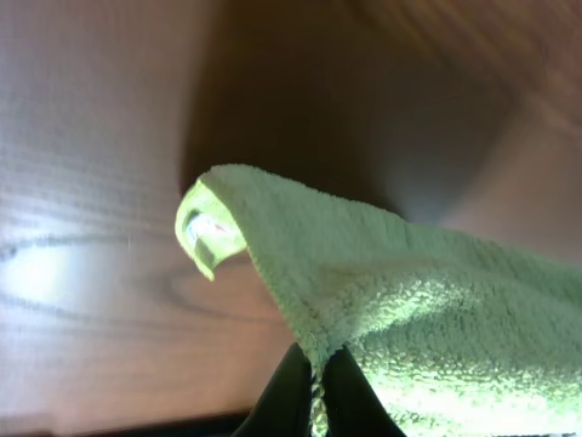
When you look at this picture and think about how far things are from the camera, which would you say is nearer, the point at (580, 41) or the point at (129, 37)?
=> The point at (129, 37)
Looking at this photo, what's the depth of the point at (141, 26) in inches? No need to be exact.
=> 8 inches
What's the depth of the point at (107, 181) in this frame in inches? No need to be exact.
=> 9 inches
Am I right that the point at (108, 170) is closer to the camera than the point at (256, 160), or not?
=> Yes
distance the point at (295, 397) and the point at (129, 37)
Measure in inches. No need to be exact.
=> 8 inches
